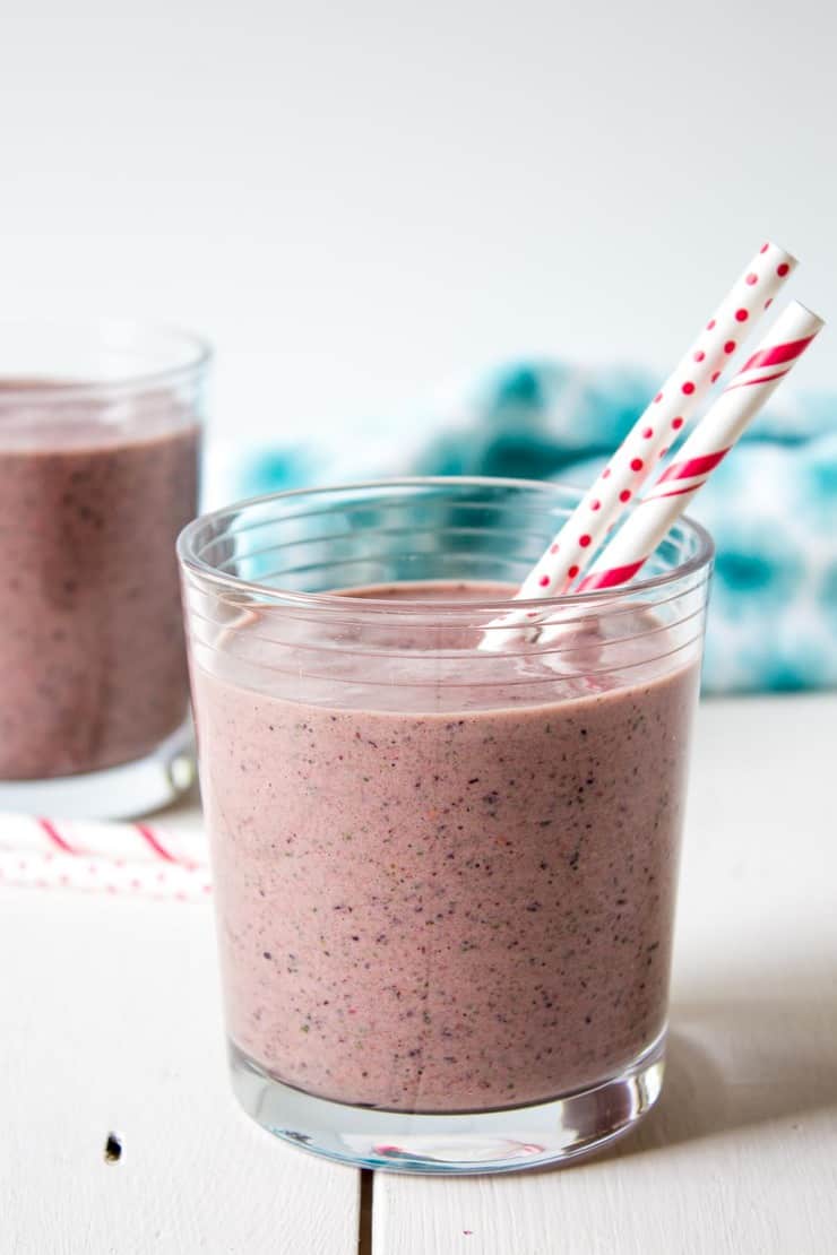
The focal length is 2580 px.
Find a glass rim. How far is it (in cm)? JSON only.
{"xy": [419, 604], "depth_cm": 40.0}
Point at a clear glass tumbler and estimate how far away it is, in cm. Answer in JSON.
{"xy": [440, 820], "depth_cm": 40.4}
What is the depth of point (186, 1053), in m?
0.479
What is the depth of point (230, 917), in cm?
43.7
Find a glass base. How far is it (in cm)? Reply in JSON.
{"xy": [451, 1132], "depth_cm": 42.6}
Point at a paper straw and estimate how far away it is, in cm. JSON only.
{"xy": [653, 436], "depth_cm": 42.6}
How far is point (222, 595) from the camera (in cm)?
41.6
